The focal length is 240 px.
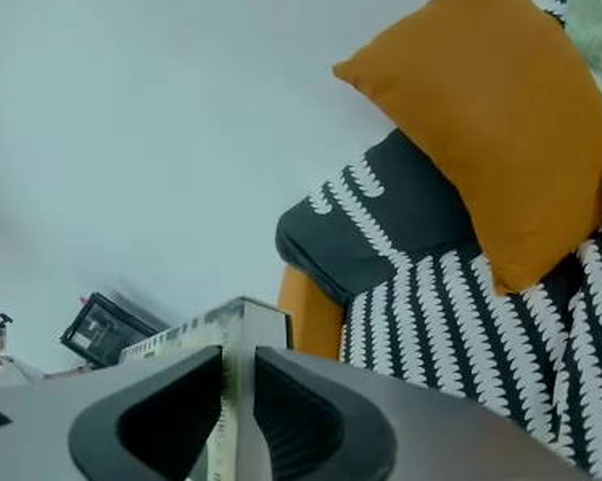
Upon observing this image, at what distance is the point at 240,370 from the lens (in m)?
0.10

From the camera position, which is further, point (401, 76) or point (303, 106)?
point (303, 106)

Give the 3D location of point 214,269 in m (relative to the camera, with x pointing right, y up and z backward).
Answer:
(-0.365, -0.127, -0.992)

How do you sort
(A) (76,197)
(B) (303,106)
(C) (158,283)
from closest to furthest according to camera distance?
(B) (303,106) → (A) (76,197) → (C) (158,283)

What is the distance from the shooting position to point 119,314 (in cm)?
115.1

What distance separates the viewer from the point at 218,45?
0.44m

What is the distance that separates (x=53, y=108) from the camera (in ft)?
1.72

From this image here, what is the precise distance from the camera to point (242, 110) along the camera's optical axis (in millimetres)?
546

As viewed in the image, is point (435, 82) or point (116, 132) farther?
point (116, 132)

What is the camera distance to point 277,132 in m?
0.58

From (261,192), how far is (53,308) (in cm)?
205.2

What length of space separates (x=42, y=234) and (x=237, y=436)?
189.3cm

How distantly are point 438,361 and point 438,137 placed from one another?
0.41 meters

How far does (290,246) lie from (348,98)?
0.43 metres

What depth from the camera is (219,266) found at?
972mm

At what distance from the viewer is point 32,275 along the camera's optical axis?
4.018 ft

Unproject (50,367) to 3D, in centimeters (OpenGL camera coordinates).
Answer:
(-193.9, -108.5, -118.4)
